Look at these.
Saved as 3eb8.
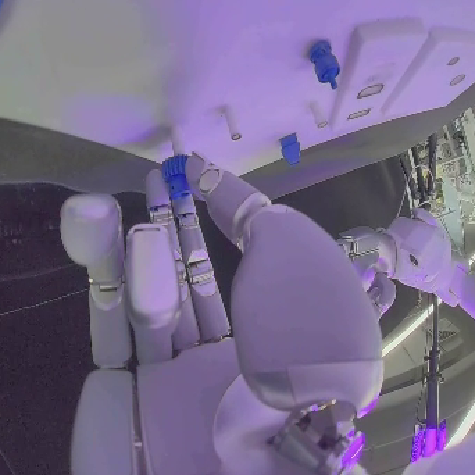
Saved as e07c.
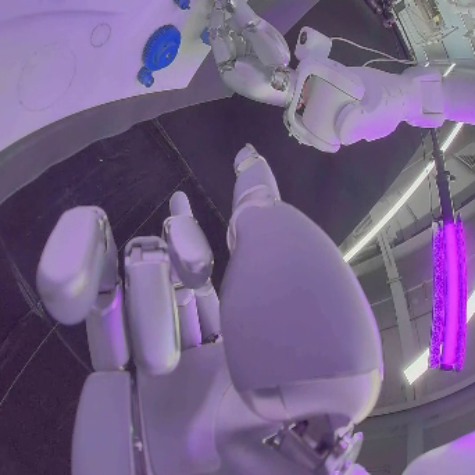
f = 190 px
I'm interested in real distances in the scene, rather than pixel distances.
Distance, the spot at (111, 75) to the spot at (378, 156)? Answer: Estimated: 1406 millimeters.
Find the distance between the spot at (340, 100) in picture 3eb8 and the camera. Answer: That's 127 millimeters.
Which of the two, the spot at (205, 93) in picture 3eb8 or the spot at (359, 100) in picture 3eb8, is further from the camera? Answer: The spot at (359, 100) in picture 3eb8, I'd say.
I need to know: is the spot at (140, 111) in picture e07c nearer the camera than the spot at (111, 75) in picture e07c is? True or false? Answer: False.
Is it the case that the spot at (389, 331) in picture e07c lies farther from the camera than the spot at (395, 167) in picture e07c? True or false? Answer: True.
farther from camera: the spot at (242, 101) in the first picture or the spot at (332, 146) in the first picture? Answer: That would be the spot at (332, 146) in the first picture.
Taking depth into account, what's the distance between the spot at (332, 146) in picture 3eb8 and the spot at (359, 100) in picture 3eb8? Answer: I get 144 millimeters.
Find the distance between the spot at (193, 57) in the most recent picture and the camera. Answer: 292 millimeters from the camera.
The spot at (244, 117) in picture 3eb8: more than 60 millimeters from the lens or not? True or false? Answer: True.
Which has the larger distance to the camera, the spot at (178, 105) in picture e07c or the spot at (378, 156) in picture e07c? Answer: The spot at (378, 156) in picture e07c is the more distant one.
